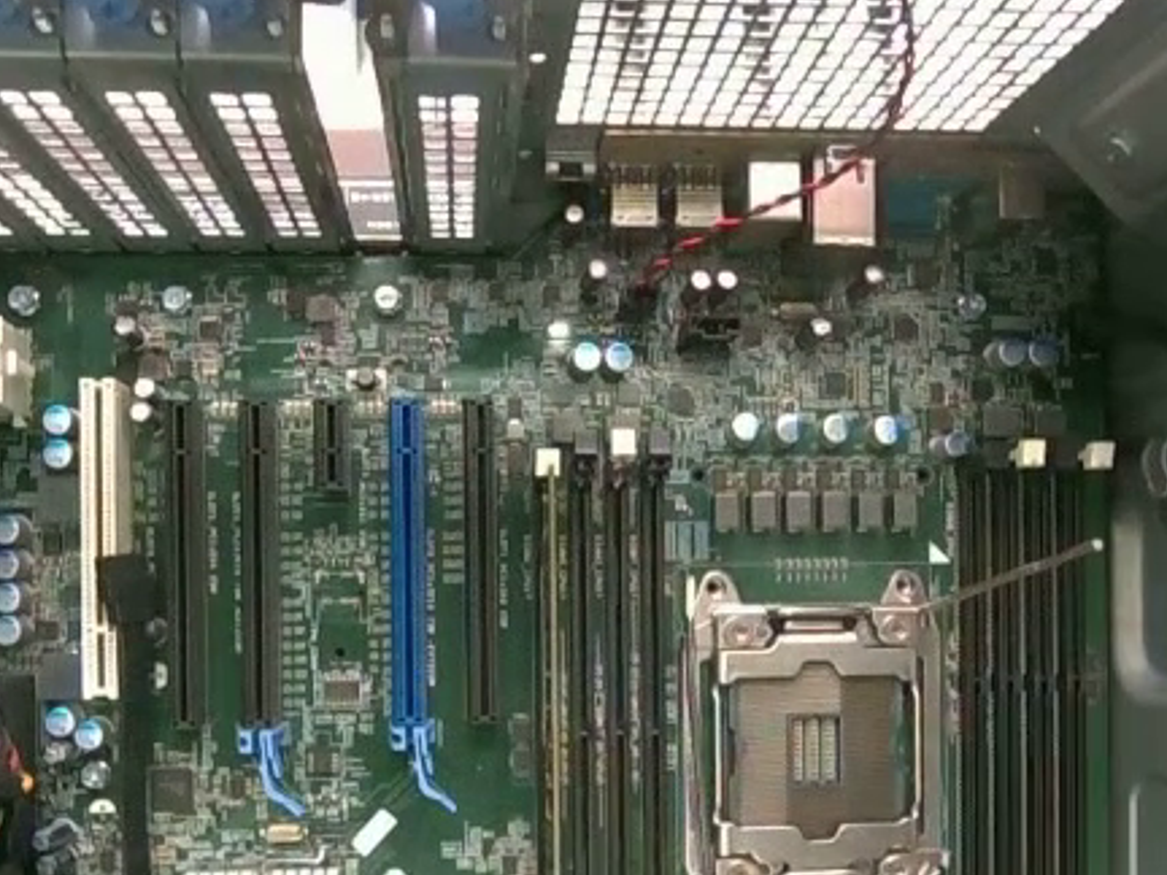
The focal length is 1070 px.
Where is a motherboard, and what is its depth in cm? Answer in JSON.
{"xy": [552, 549], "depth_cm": 30.0}
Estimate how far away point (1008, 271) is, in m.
0.314
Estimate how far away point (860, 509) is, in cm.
30.2
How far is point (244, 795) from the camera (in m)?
0.296
